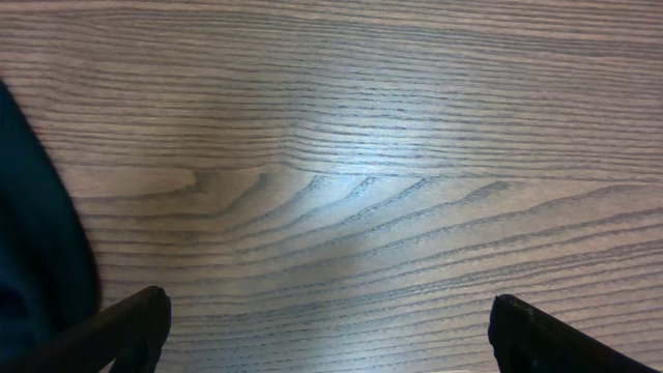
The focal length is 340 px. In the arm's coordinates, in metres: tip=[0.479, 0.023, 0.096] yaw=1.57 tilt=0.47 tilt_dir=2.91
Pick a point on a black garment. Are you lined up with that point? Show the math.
Black garment: at (49, 280)
Where the gripper would land: (311, 245)
Offset right in the picture: about -0.127 m
Offset up in the picture: about -0.012 m
Picture right, in the arm's axes = (cos(yaw), sin(yaw)) = (cos(1.57), sin(1.57)) = (0.001, 1.000)
Picture up, in the arm's axes = (-sin(yaw), cos(yaw)) = (-1.000, 0.001)
Move = offset right * picture right + offset up * picture up = -0.127 * (0.001, 1.000) + (-0.012) * (-1.000, 0.001) = (0.012, -0.127) m
Goal = tip + move = (0.479, 0.023) + (0.012, -0.127) = (0.491, -0.104) m
Distance to move = sqrt(0.012^2 + (-0.127)^2) = 0.128 m
Lined up (within 0.02 m)? 0.128 >= 0.02, so no
